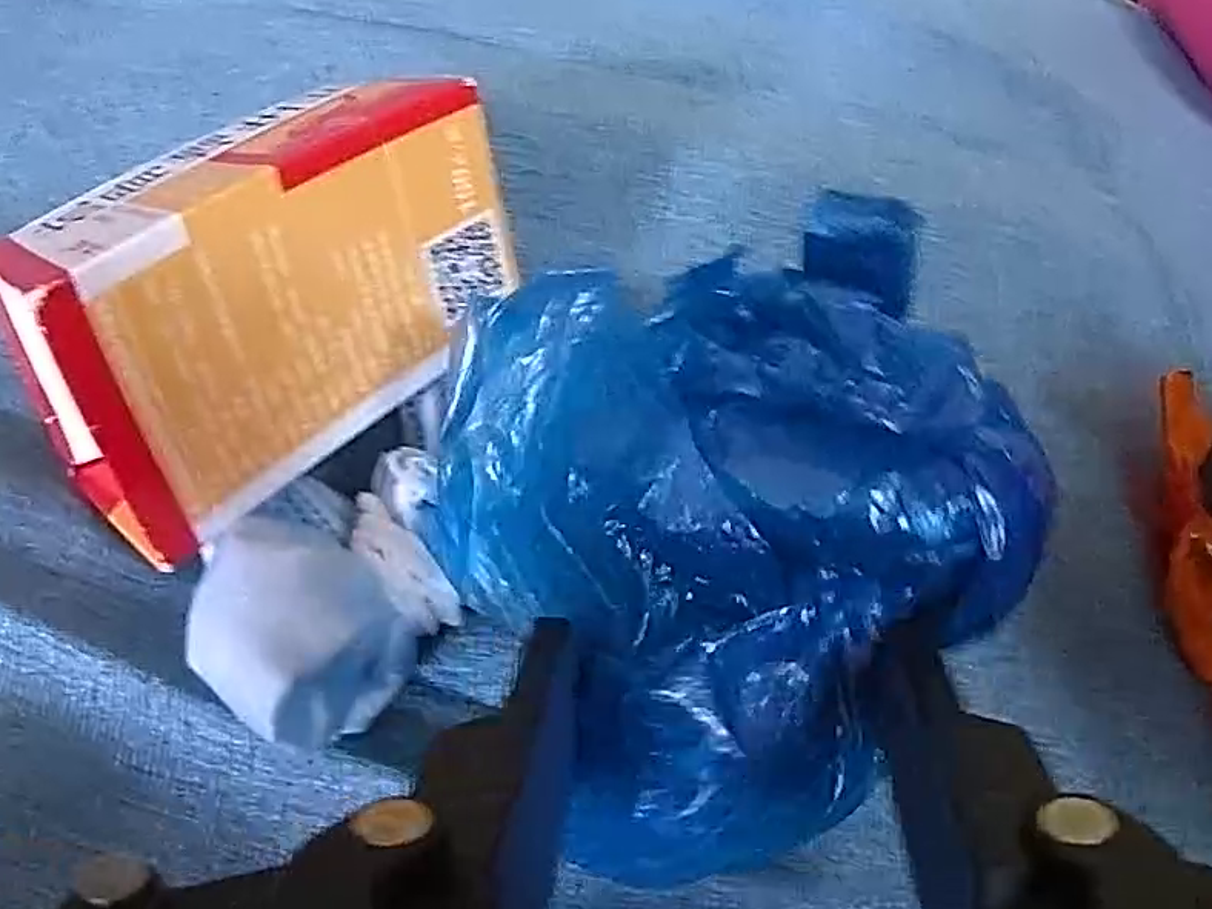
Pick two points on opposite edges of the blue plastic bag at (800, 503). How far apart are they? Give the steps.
Physical size ≈ 7.1 cm
Endpoints: (524, 625), (1017, 408)
Size in the image = √((1017 - 524)² + (625 - 408)²) = 539 px
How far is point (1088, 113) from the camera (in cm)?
35.0
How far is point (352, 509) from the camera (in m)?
0.139
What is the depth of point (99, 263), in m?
0.102
